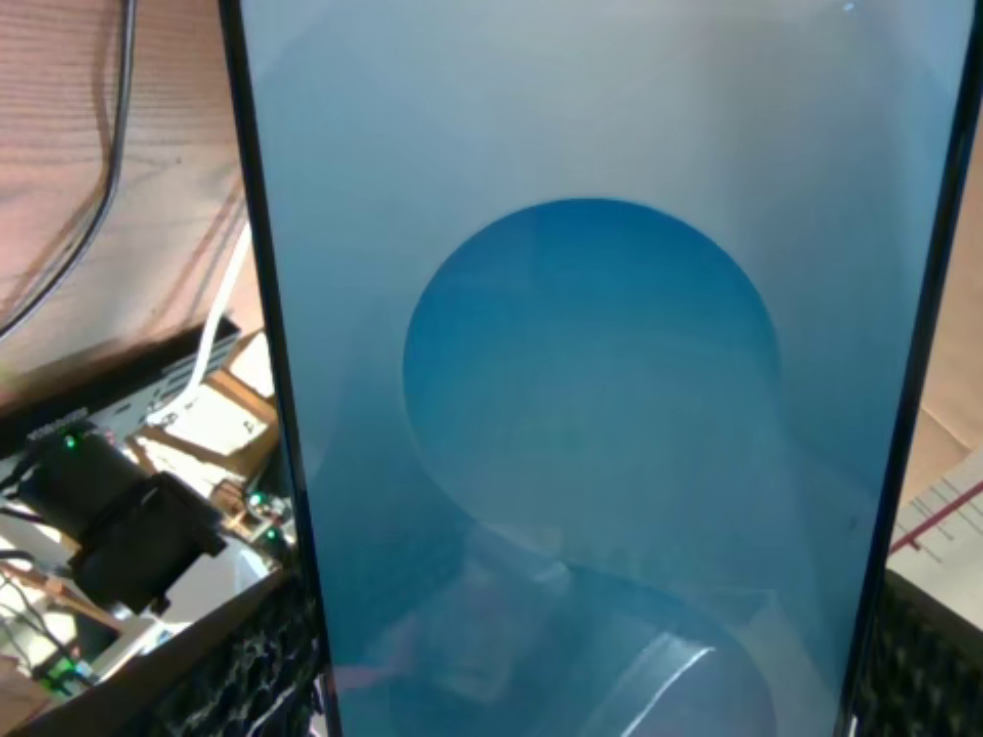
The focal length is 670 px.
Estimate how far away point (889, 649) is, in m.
0.081
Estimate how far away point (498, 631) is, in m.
0.087
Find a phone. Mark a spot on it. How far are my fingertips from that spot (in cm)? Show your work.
Where the fingertips would meet: at (583, 605), depth ≈ 9.5 cm
Phone: at (607, 197), depth ≈ 6.9 cm
Ahead = object depth − fingertip depth = 6.9 − 9.5 = -2.6 cm
Right of the fingertips ≈ 0.3 cm
Down from the fingertips ≈ -5.2 cm
Distance = √(ahead² + right² + down²) = √((-2.6)² + 0.3² + (-5.2)²) = 5.8 cm
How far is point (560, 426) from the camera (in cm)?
7.8
